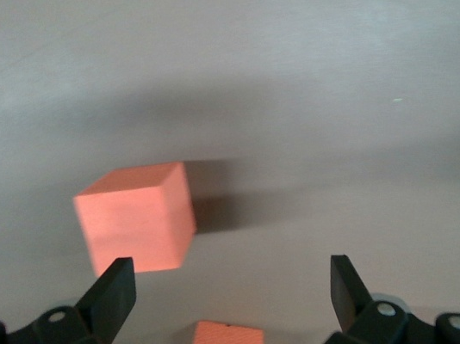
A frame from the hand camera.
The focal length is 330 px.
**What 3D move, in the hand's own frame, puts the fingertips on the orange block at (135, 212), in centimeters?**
I'd say 6.8 centimetres left, 0.4 centimetres up and 5.8 centimetres forward.

